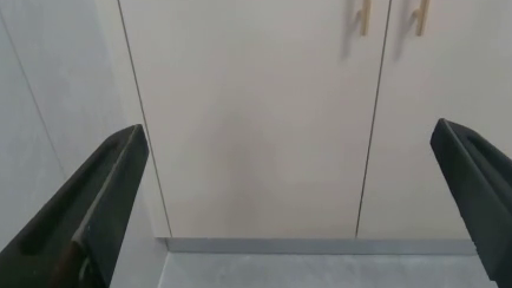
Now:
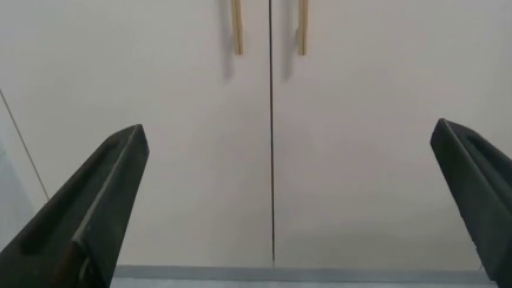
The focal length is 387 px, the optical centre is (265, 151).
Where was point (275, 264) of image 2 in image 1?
[357, 235]
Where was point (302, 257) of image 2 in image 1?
[383, 228]
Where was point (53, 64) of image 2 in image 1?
[188, 44]
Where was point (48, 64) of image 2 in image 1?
[184, 44]
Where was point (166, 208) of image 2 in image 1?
[266, 181]
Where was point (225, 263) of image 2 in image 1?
[310, 235]
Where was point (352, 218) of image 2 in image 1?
[434, 189]
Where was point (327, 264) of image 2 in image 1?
[404, 235]
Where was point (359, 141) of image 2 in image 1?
[452, 114]
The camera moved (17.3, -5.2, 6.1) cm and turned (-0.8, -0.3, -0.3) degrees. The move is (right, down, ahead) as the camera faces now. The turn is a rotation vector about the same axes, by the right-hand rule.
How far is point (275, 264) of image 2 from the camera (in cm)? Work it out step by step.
Same point in image 1: (357, 235)
Lens distortion: small
Without the rotation = (357, 235) rotated by (0.8, 0.3, 0.3) degrees = (358, 230)
Parallax in x = 358 - 275 = 83 px
Pixels from centre = 358 - 265 = 93 px
Depth = (focal length * move right - pixels from centre * move ahead) / parallax = (387 * 17.3 - 93 * 6.1) / 83 = (6695.1 - 567.3) / 83 = 6127.8 / 83 = 73.8 cm
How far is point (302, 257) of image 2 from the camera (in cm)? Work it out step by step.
Same point in image 1: (383, 228)
Lens distortion: small
Without the rotation = (383, 228) rotated by (0.8, 0.3, 0.3) degrees = (385, 223)
Parallax in x = 385 - 302 = 83 px
Pixels from centre = 385 - 265 = 120 px
Depth = (focal length * move right - pixels from centre * move ahead) / parallax = (387 * 17.3 - 120 * 6.1) / 83 = (6695.1 - 732) / 83 = 5963.1 / 83 = 71.8 cm
